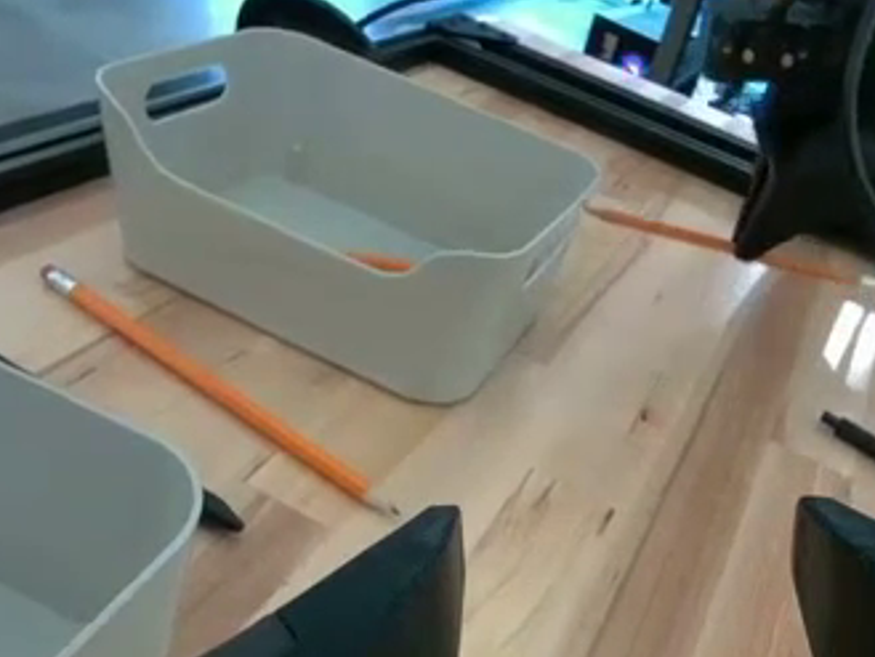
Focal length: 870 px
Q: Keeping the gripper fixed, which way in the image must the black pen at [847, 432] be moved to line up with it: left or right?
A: left
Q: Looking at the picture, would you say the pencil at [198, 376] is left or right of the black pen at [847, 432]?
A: left
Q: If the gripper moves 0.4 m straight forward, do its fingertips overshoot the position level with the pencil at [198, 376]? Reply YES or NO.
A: YES
